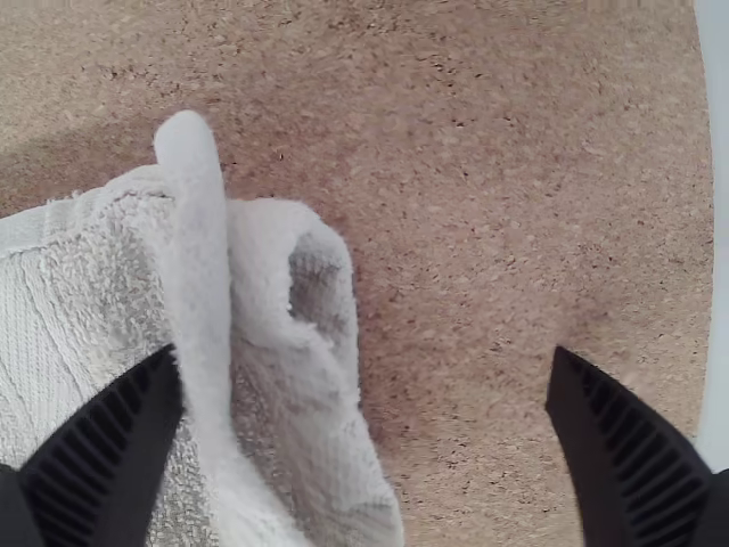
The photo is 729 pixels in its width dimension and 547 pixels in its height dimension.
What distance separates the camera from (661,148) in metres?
0.116

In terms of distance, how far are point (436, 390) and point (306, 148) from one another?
2.18 inches

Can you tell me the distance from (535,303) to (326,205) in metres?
0.046

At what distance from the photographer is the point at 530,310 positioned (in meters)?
0.123

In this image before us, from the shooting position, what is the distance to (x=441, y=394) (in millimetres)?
127

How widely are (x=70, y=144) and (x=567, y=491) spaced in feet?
0.455

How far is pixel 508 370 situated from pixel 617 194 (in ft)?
0.141

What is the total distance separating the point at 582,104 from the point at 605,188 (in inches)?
0.70

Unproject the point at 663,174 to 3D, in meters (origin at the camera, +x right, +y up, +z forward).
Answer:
(0.061, 0.024, 0.117)

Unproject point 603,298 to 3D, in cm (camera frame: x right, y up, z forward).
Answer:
(4.7, -0.2, 12.2)

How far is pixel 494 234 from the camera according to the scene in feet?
0.398

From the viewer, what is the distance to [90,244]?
0.122 meters

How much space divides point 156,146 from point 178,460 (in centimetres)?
6.7

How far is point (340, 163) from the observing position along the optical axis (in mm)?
122

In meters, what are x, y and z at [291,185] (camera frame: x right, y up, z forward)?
(-0.016, 0.020, 0.123)

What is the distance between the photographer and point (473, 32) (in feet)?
0.378

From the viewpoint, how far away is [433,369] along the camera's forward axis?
0.415ft

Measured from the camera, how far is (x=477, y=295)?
0.123m
